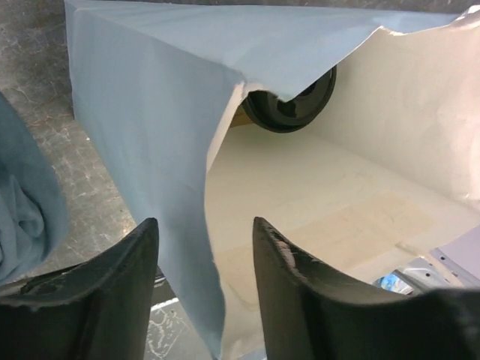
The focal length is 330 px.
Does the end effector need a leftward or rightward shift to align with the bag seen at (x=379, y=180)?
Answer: The answer is right.
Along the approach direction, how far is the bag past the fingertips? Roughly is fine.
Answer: Roughly 8 cm.
